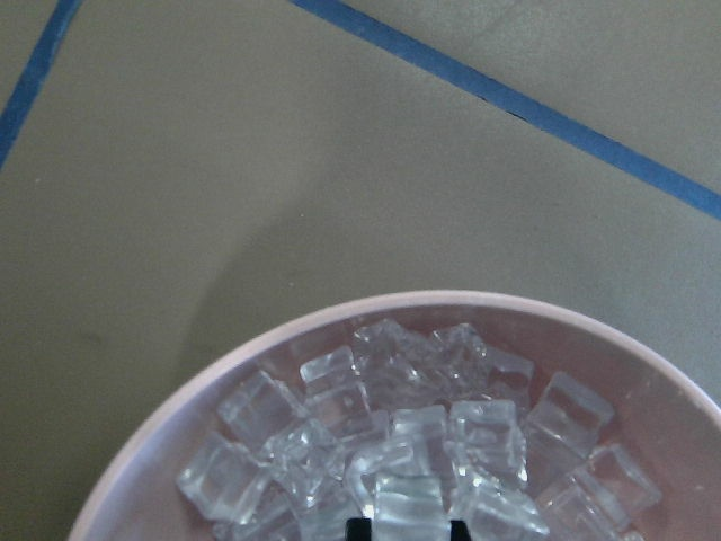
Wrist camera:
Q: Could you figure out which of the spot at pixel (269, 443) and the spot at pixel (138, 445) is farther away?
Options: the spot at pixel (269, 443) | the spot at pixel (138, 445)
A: the spot at pixel (269, 443)
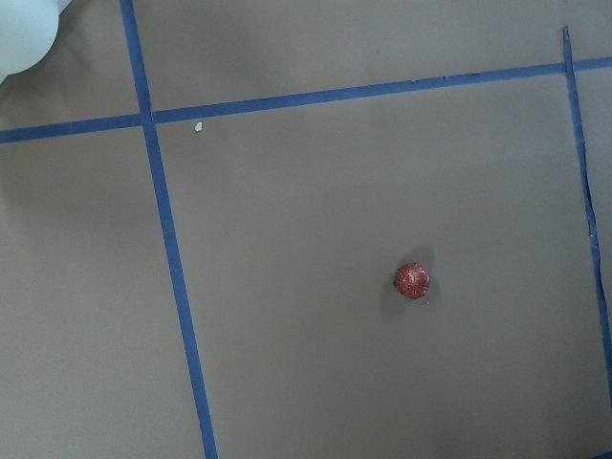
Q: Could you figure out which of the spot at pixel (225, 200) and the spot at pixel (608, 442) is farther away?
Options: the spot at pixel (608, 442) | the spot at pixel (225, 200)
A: the spot at pixel (608, 442)
